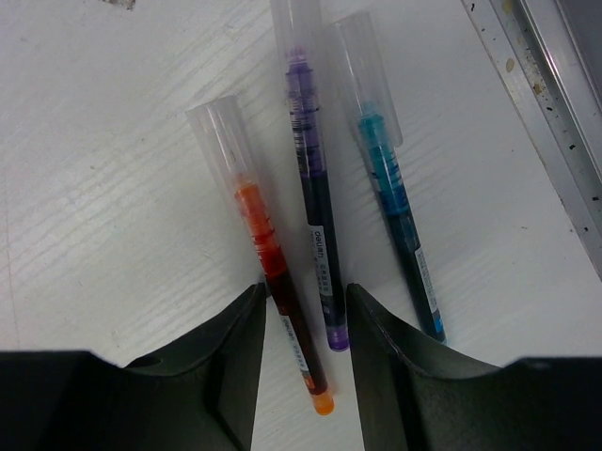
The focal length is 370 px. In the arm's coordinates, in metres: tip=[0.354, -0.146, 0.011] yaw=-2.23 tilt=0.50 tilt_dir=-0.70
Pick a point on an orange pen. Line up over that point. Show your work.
Orange pen: pixel (255, 211)
Going straight down, the gripper lands at: (305, 274)
Offset right in the picture ≈ -0.018 m
Offset up in the picture ≈ 0.029 m
Picture right, in the arm's axes = (cos(yaw), sin(yaw)) = (cos(-2.23), sin(-2.23)) = (-0.612, -0.790)
Picture up, in the arm's axes = (-sin(yaw), cos(yaw)) = (0.790, -0.612)
Move = offset right * picture right + offset up * picture up = -0.018 * (-0.612, -0.790) + 0.029 * (0.790, -0.612) = (0.034, -0.004) m
Goal = tip + move = (0.354, -0.146) + (0.034, -0.004) = (0.388, -0.150) m
Distance to move = sqrt(0.034^2 + (-0.004)^2) = 0.034 m
Lined up already (within 0.02 m)? 0.034 >= 0.02, so no
